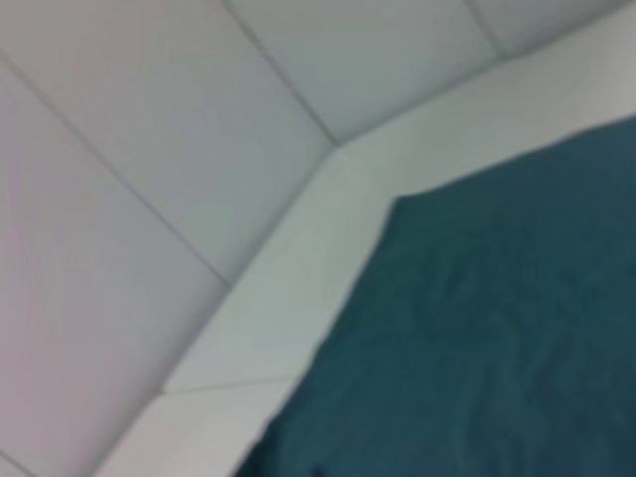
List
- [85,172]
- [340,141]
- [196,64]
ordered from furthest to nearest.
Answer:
[340,141]
[196,64]
[85,172]

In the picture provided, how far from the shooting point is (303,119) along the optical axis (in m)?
1.166

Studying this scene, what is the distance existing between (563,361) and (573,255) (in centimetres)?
10.7

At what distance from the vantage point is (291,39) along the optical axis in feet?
3.525

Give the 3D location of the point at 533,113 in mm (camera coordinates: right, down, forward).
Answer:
(249, -151, 720)

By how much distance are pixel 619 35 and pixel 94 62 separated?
725 millimetres

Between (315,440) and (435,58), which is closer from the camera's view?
(315,440)

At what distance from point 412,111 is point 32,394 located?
28.46 inches

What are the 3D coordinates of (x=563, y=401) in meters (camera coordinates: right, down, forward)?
(0.149, 0.100, 0.377)

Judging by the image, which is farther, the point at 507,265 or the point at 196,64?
the point at 196,64

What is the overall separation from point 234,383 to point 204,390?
63 millimetres

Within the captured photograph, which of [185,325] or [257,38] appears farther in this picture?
[257,38]

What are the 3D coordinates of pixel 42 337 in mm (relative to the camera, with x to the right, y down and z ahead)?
(-379, 130, 819)

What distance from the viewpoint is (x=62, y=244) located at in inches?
33.50

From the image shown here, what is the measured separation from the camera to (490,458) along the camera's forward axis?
0.382 meters

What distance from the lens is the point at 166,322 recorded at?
3.069 feet

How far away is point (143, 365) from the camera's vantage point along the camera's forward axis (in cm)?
90.3

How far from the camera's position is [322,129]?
1186mm

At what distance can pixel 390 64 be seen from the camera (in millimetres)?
1016

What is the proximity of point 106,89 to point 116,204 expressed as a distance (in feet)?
0.580

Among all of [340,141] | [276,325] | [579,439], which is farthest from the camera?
[340,141]

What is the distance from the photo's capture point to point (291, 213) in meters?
1.073

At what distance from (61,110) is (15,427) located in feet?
1.437
